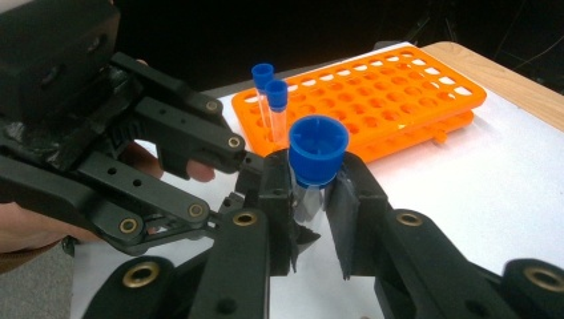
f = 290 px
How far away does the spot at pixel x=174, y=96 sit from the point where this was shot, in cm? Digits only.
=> 14.7
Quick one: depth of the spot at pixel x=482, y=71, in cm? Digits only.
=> 43.2
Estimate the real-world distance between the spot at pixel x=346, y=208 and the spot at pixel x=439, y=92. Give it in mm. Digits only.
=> 274
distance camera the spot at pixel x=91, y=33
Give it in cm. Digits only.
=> 11.6
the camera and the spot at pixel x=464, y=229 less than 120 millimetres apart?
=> No.
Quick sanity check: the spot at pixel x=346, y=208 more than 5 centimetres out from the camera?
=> Yes.
